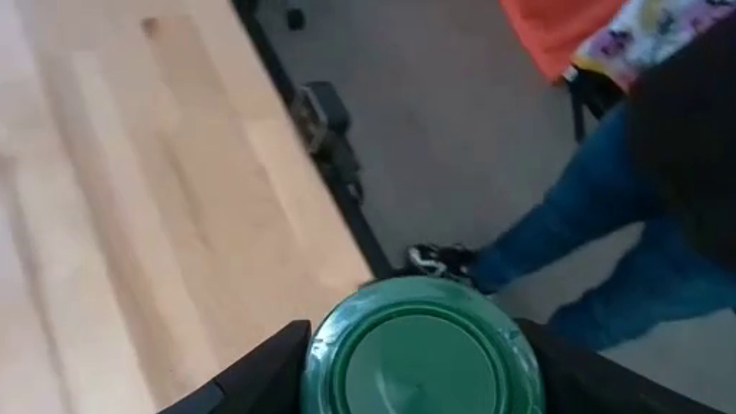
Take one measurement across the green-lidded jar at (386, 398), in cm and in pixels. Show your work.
Physical size ≈ 4.2 cm
Opposite edges: (302, 398), (544, 398)
Size in the image = 544 - 302 = 242 px
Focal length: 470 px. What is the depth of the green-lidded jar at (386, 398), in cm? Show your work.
Depth = focal length · physical size / size in the image = 470 · 4.2 / 242 = 8.2 cm
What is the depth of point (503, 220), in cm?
155.5
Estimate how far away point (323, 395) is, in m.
0.082
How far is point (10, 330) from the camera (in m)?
0.295
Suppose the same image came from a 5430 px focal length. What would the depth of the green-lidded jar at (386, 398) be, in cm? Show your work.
Depth = focal length · physical size / size in the image = 5430 · 4.2 / 242 = 94.2 cm
